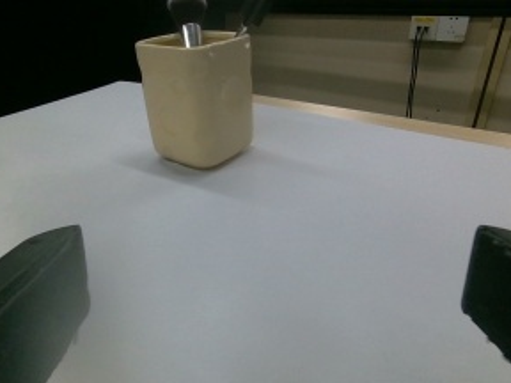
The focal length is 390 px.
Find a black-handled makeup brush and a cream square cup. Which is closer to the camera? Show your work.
Black-handled makeup brush: pixel (185, 20), depth ≈ 35.8 cm
Cream square cup: pixel (196, 78), depth ≈ 31.0 cm
Compare the depths: 31.0 < 35.8
Closer to the camera: cream square cup
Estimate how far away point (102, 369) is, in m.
0.185
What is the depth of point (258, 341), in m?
0.194
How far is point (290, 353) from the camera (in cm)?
18.6
